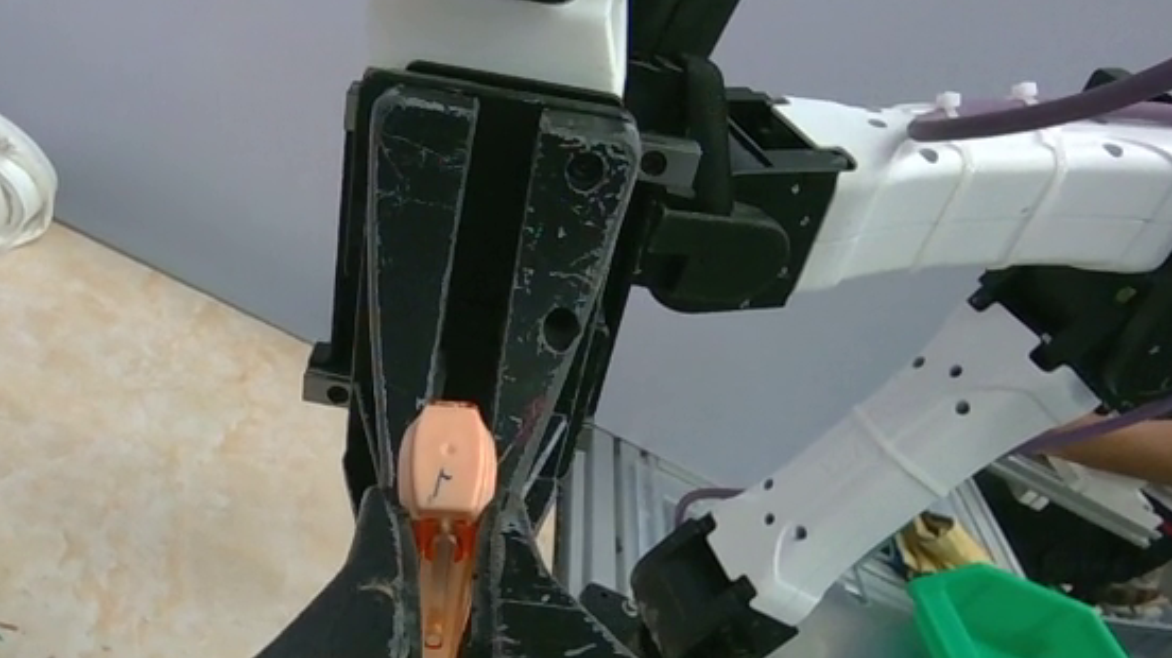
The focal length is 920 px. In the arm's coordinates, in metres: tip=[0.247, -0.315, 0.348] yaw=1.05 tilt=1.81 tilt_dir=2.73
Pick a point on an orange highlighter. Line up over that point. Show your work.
Orange highlighter: pixel (446, 457)
Spot straight below the gripper: (452, 513)
Gap right in the image ~ -0.006 m
Gap up in the image ~ -0.002 m
Image right, in the arm's axes = (cos(yaw), sin(yaw)) = (cos(1.05), sin(1.05)) = (0.498, 0.867)
Image up, in the arm's axes = (-sin(yaw), cos(yaw)) = (-0.867, 0.498)
Move = gap right * image right + gap up * image up = -0.006 * (0.498, 0.867) + (-0.002) * (-0.867, 0.498) = (-0.001, -0.006) m
New position = tip + move = (0.247, -0.315) + (-0.001, -0.006) = (0.246, -0.321) m
Distance to move = sqrt((-0.001)**2 + (-0.006)**2) = 0.006 m
Lined up before the move (within 0.02 m)? 0.006 < 0.02, so yes
